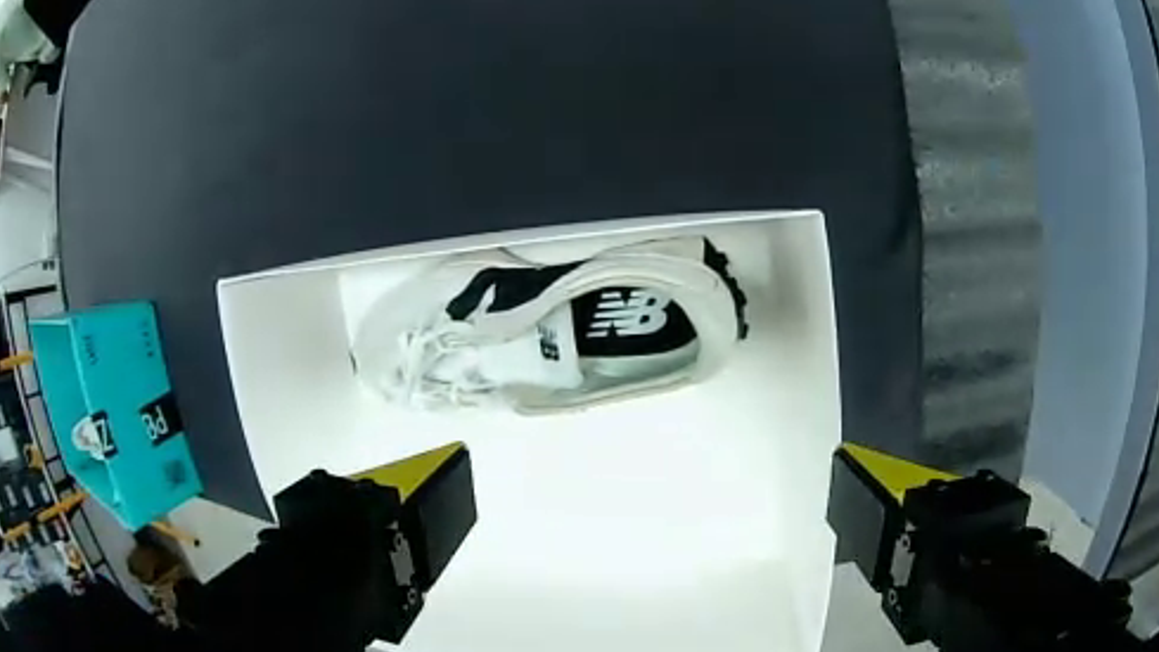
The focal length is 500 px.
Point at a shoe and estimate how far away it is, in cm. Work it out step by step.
Location: (498, 328)
Endpoints: (545, 265), (554, 410)
Size in pixels = sqrt((554 - 545)^2 + (410 - 265)^2) = 145 px
Actual size: about 8.8 cm
Distance from the camera = focal length * actual size / size in pixels = 500 * 8.8 / 145 = 30.3 cm
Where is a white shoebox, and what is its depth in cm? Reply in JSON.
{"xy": [645, 548], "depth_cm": 37.9}
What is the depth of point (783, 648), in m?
0.272
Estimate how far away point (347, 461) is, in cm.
35.6
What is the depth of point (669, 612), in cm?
33.0
